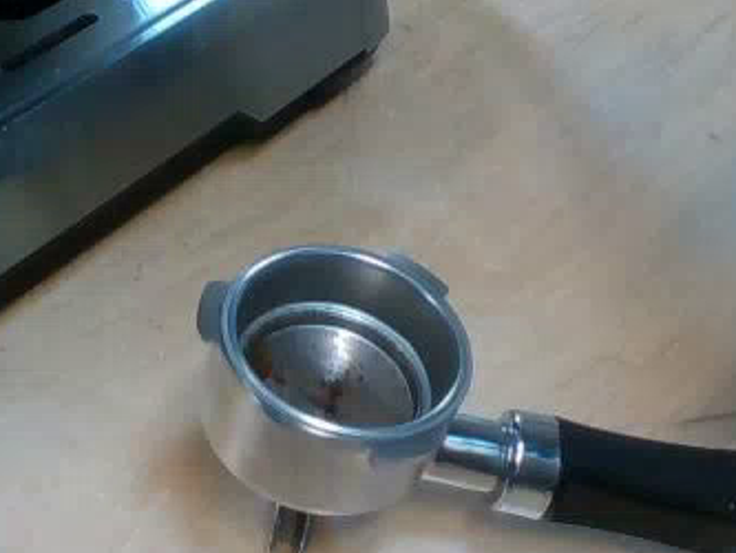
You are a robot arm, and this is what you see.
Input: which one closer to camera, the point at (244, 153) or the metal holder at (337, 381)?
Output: the metal holder at (337, 381)
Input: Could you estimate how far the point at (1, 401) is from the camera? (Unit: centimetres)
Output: 35.9 centimetres
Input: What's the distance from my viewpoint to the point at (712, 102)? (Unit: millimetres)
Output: 498 millimetres
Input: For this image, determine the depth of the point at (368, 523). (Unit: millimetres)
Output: 348 millimetres
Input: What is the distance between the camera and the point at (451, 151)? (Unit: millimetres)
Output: 461 millimetres
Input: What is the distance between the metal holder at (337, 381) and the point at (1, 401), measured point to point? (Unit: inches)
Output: 3.9 inches
